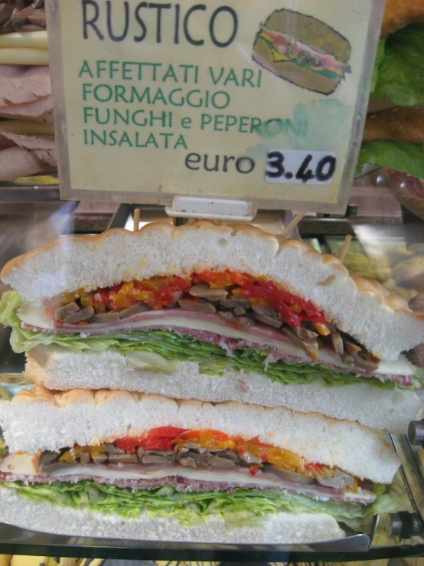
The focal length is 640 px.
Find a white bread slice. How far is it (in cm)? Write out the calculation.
Pixel: (221, 386)
Opposite edges: (28, 361), (417, 410)
Apparent span = √((417 - 28)² + (410 - 361)²) = 392 px
True span ≈ 15.5 cm
Depth = focal length · true span / apparent span = 640 · 15.5 / 392 = 25.3 cm
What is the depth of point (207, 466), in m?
0.27
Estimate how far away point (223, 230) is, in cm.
22.4
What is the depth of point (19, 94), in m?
0.23
